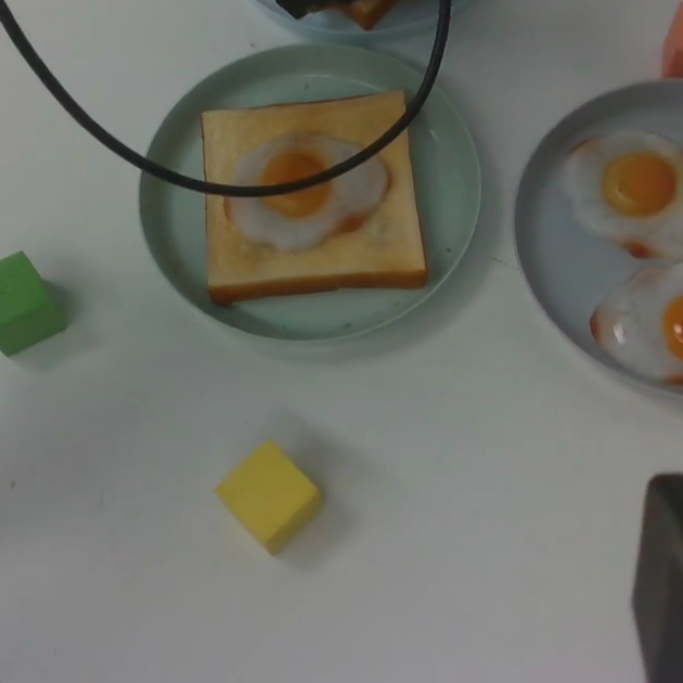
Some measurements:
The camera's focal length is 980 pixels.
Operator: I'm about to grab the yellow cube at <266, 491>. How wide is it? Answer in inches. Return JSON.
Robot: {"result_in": 1.6}
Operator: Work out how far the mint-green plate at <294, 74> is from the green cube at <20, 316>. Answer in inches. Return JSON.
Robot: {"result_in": 8.3}
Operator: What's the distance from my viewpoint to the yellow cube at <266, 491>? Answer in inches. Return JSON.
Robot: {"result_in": 17.7}
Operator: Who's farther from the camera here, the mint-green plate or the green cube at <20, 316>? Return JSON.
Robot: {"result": "mint-green plate"}
